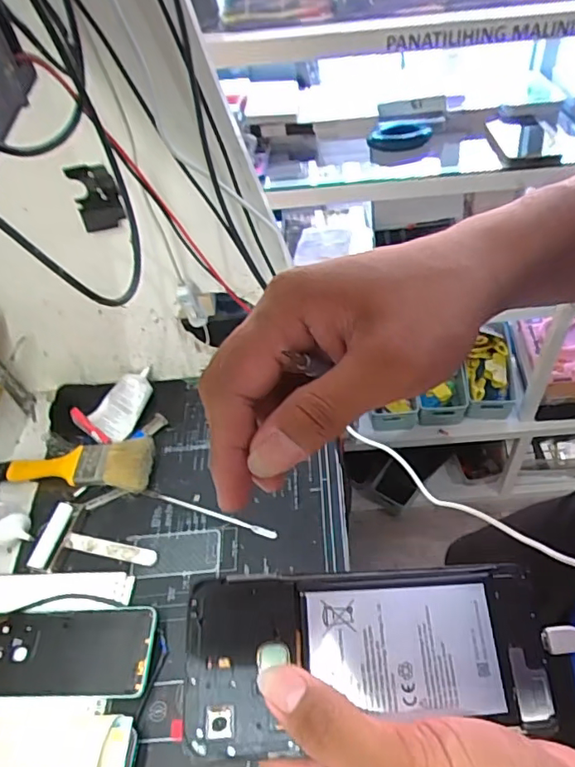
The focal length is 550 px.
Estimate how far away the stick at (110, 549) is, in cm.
55.1
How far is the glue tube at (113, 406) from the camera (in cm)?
64.2
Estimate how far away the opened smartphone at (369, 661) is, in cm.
24.0
